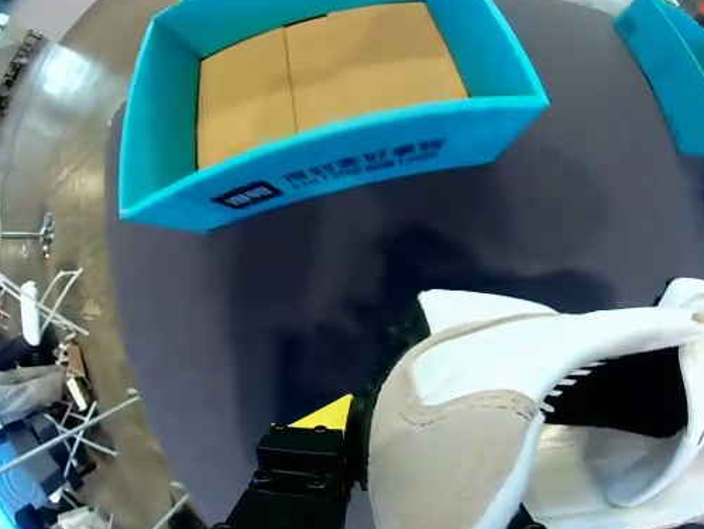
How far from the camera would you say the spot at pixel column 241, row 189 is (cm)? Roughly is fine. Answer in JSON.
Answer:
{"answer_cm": 25}
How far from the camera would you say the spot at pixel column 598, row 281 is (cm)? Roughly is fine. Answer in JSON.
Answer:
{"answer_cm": 28}
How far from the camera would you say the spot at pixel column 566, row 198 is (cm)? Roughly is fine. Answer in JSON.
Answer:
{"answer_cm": 29}
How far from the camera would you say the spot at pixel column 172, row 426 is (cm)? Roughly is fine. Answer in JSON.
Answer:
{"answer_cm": 37}
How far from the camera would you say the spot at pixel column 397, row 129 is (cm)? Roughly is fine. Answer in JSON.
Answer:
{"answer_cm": 19}
